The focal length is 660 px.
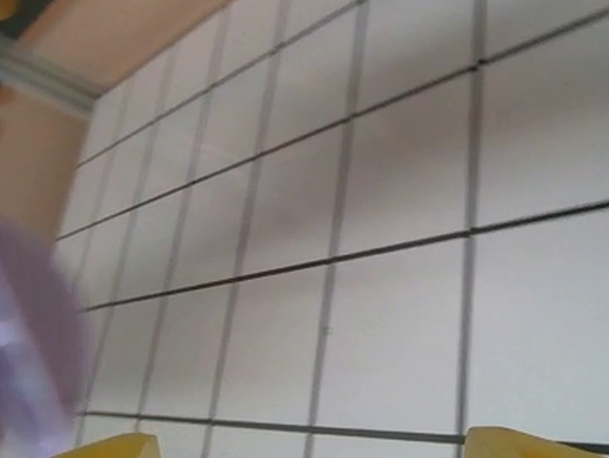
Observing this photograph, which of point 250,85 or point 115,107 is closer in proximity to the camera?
point 250,85

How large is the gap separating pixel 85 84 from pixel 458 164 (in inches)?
27.42

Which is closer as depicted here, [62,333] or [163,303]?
[62,333]

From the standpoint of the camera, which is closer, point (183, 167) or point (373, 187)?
point (373, 187)

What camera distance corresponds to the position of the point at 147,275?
58.8cm

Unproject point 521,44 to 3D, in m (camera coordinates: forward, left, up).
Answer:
(0.347, -0.115, 0.098)

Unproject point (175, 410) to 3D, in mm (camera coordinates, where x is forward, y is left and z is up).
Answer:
(478, 94, -132)

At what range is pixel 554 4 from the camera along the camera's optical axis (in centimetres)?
33.9

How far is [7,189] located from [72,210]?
0.113 metres

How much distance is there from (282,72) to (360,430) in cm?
29.8

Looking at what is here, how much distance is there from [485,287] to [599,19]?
0.462 feet

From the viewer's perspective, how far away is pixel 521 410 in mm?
279

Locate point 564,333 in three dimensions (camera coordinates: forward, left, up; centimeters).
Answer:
(27.6, -10.9, -4.4)

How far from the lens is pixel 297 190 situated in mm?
458

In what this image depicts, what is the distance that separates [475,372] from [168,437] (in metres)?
0.260

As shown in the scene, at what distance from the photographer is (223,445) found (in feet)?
1.387

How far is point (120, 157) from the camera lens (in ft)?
2.419

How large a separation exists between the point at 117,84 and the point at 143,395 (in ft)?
1.507

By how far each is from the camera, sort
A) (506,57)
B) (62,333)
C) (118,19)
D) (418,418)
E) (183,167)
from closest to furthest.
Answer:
(62,333), (418,418), (506,57), (183,167), (118,19)

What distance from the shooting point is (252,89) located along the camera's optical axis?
555 mm

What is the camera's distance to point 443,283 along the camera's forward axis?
33.4 centimetres

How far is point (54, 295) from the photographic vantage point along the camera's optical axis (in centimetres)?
11.3

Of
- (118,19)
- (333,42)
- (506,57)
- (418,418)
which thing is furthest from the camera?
(118,19)
